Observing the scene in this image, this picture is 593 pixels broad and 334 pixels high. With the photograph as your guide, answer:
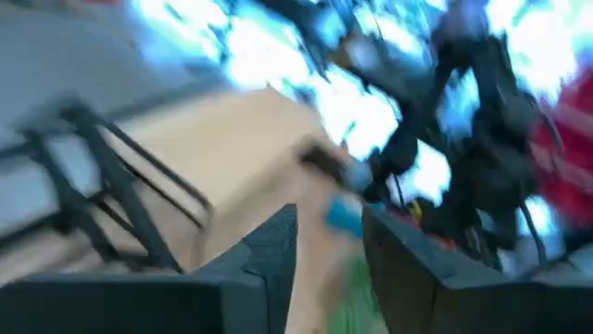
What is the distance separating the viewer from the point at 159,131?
1.518 feet

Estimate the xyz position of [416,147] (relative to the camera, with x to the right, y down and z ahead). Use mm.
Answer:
(257, -50, 656)

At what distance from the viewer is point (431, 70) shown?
62.4cm

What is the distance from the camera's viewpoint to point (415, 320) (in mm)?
64

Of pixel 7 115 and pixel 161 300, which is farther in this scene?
pixel 7 115

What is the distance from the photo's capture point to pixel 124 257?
1.270 feet

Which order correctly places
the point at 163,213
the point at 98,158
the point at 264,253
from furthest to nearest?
the point at 163,213
the point at 98,158
the point at 264,253

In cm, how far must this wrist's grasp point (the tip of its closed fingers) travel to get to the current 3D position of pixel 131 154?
36.3

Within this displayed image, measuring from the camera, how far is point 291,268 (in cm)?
9.2

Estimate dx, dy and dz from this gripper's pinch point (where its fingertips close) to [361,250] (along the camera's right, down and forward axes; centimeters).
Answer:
(12.3, 15.3, 52.9)

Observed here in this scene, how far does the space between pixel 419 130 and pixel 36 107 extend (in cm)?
219.2

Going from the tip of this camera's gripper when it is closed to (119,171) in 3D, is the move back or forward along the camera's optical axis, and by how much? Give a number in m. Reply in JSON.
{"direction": "forward", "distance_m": 0.180}

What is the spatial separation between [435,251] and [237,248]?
0.155ft

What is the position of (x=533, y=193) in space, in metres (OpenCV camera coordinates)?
(0.293, 0.029, 0.371)

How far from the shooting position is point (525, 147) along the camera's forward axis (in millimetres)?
406

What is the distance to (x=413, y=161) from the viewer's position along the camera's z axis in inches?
26.11

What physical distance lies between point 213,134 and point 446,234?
15.54 inches

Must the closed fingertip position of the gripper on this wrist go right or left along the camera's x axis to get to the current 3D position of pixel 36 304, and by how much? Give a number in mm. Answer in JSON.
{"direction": "left", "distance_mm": 42}

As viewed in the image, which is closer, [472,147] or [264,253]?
[264,253]

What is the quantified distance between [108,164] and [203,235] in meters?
0.273

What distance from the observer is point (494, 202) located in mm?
383

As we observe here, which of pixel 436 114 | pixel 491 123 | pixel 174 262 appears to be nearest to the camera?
pixel 174 262

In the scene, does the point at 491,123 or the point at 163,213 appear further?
the point at 163,213

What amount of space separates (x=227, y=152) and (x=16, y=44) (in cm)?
268.0

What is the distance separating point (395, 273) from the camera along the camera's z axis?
0.244 ft

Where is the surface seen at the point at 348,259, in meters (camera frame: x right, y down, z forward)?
(0.101, 0.181, 0.610)

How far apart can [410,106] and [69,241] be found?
661 mm
